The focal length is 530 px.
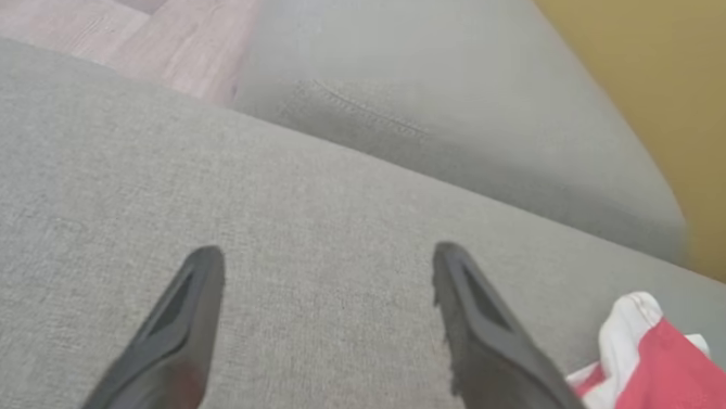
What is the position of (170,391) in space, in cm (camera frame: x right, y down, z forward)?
(-2.8, 2.7, 7.5)

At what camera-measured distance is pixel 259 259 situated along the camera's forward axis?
0.262 meters

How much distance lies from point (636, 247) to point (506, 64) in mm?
283

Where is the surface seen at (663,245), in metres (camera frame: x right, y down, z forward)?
(0.367, 0.051, 0.669)

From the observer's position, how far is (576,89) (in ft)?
2.680

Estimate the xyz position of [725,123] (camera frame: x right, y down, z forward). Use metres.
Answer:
(0.491, -0.110, 0.745)

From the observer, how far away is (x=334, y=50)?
58.0 cm

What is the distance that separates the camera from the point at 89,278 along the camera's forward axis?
0.705 feet

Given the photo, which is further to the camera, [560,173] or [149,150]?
[560,173]

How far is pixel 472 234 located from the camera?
0.367m

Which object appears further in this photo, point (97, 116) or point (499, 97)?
point (499, 97)

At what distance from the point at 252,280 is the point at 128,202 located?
0.243 feet

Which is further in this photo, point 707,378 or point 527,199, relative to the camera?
point 527,199

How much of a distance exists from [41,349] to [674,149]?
0.859 m

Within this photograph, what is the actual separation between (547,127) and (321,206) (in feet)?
1.359

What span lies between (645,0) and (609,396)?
979mm

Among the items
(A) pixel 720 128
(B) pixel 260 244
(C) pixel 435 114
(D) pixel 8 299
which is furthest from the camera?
(A) pixel 720 128

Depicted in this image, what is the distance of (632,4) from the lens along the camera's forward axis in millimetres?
1049

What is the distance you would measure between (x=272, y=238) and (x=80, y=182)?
100 millimetres

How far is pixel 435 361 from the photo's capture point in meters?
0.258

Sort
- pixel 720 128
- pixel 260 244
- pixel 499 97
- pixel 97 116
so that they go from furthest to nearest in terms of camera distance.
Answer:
pixel 720 128
pixel 499 97
pixel 97 116
pixel 260 244

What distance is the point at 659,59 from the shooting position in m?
0.914

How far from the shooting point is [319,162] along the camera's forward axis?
0.360 metres
